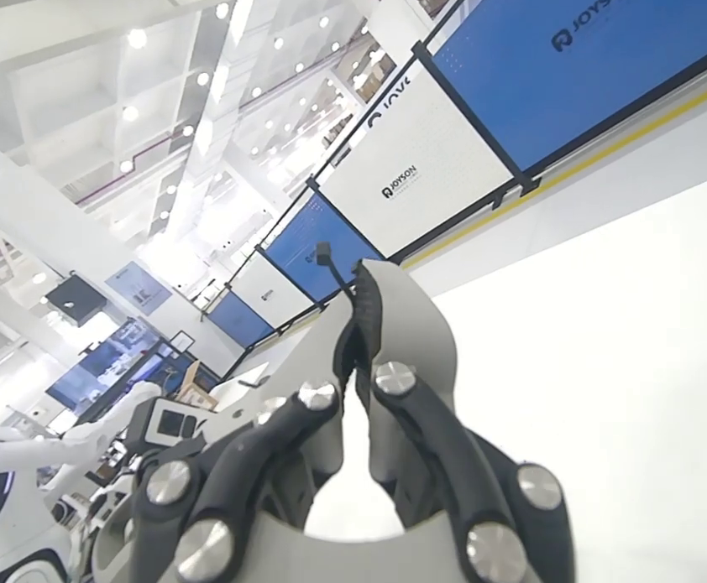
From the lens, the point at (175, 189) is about 7.91 m away.
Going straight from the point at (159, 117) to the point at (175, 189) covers 1.37 m.
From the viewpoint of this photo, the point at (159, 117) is 7.61 m away.
